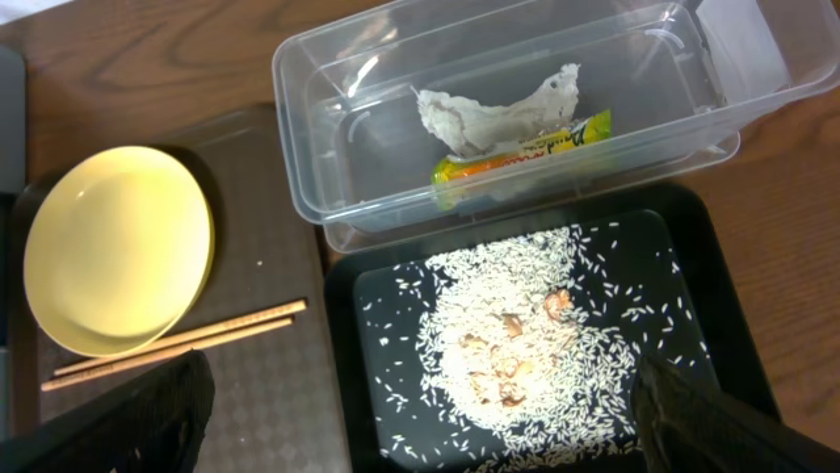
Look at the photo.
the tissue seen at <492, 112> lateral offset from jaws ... right 5.8 cm
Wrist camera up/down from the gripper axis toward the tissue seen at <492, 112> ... up
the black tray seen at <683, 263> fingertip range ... 28.8 cm
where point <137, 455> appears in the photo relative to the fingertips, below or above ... below
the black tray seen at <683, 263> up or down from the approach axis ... down
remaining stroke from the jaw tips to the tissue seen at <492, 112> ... 27.3 cm
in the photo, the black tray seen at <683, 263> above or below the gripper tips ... above
